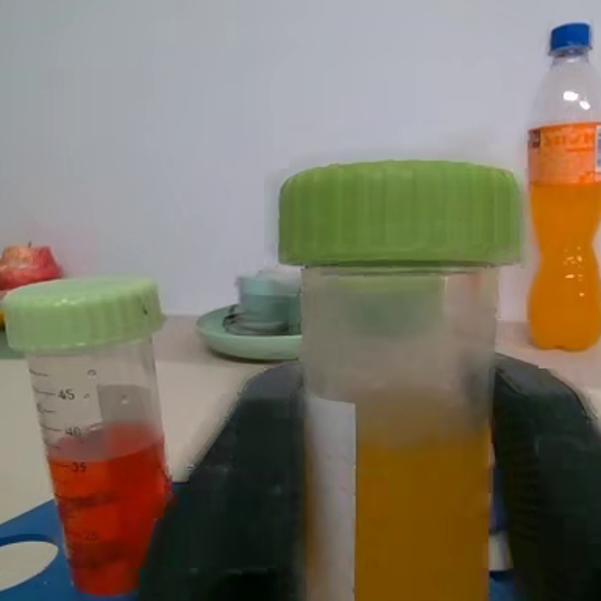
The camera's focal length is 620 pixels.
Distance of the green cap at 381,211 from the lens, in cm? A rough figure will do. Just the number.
7

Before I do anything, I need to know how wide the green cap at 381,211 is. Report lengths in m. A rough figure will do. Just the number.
0.01

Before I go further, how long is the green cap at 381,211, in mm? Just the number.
32

